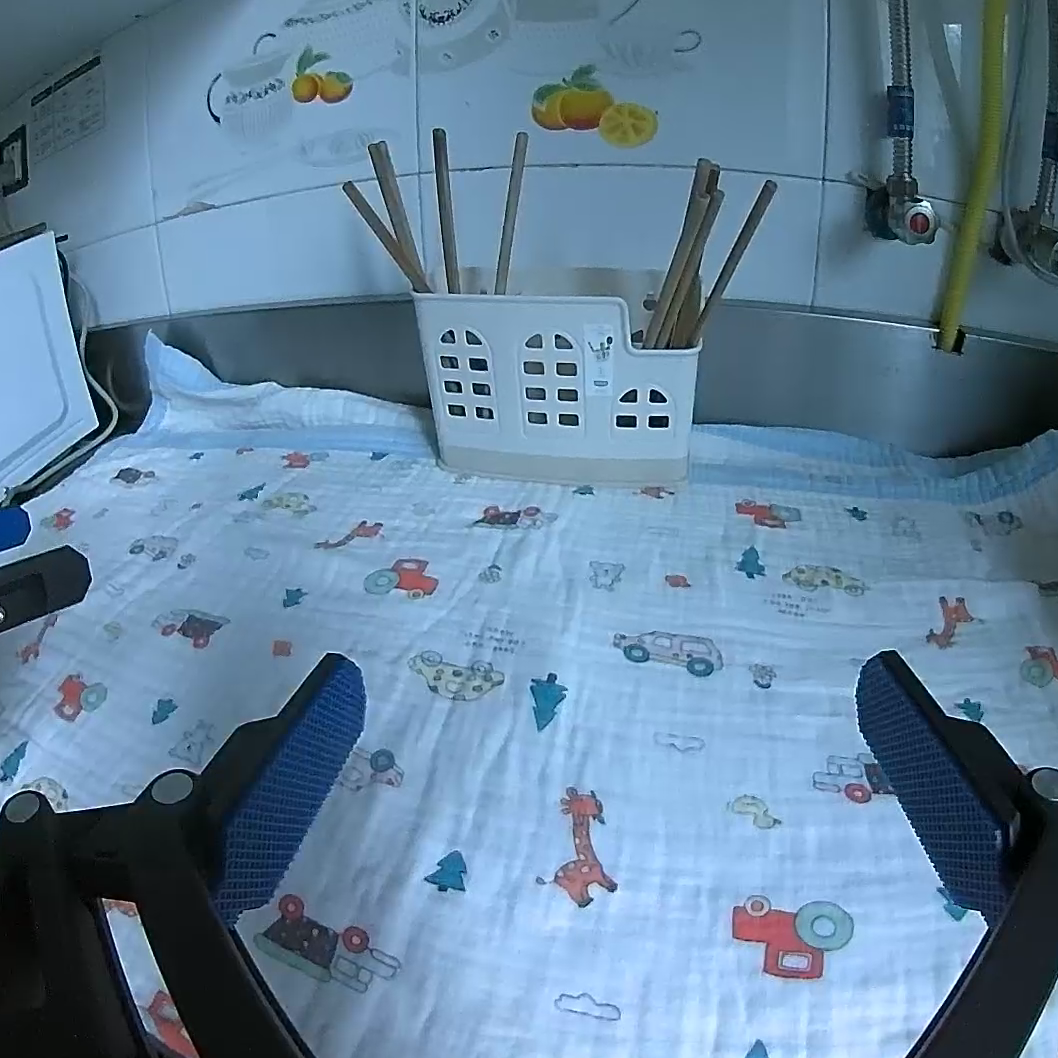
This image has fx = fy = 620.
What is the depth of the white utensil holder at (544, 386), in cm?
43.1
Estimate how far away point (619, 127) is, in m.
0.420
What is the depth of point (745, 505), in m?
0.422
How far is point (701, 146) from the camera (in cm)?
42.0
